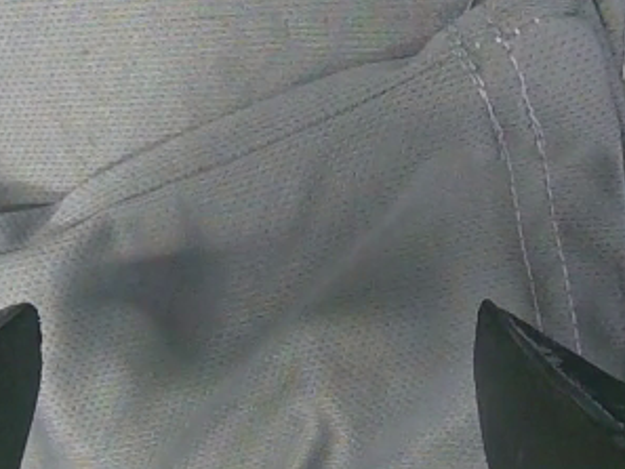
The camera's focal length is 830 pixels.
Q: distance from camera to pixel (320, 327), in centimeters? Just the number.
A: 17.4
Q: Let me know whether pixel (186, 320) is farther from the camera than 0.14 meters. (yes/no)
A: yes
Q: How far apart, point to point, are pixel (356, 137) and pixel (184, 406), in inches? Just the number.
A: 2.8
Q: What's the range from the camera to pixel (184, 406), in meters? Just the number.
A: 0.184
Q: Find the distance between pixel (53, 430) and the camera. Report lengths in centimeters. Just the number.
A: 18.4
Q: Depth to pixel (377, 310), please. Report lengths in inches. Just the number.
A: 6.8
